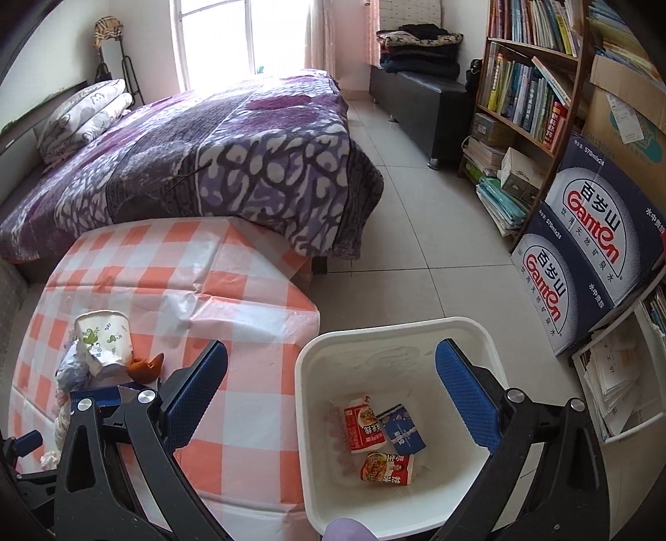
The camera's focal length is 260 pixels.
**Question:** Tell me the distance from the camera to the point at (457, 285). Measure in cm.
**Answer:** 63.3

**Question:** Depth of the point at (224, 157) from the viewer in cm?
**Answer:** 39.5

**Question:** What depth does the camera see the point at (506, 371) at in cm?
**Answer:** 47.0

**Question:** please estimate depth for the point at (413, 112)
Measure in cm.
**Answer:** 106.3

**Question:** I want the depth gap: how far behind the point at (537, 182) is the point at (425, 177) in cm?
**Answer:** 42.7

**Question:** So how far away from us is the point at (253, 405) in this picture in cm?
**Answer:** 21.4

